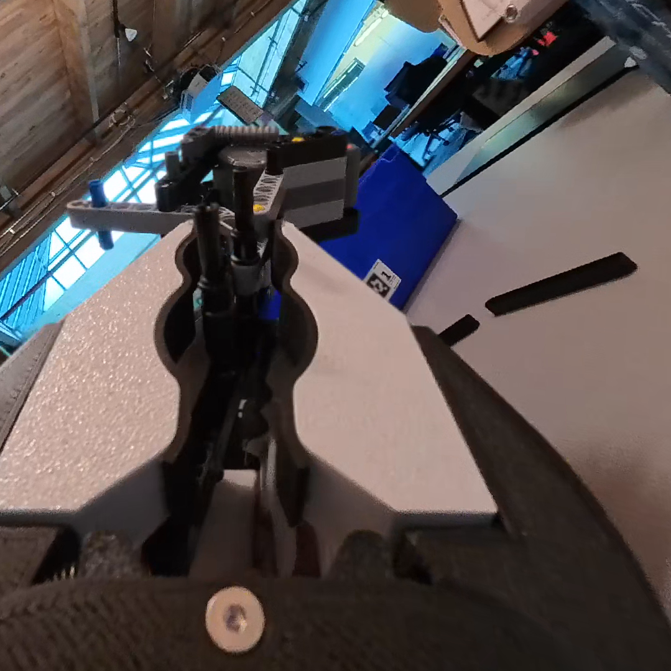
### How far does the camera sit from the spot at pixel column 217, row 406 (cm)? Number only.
11.3

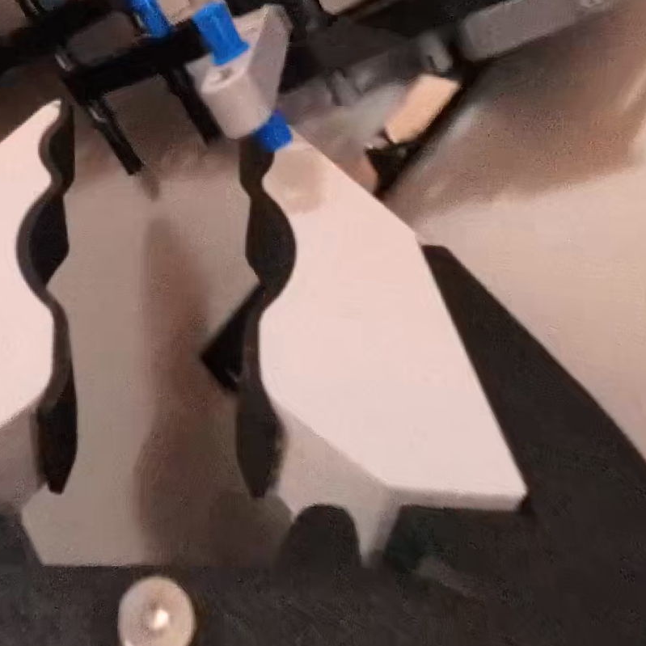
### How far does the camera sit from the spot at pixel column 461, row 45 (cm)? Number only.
12.1

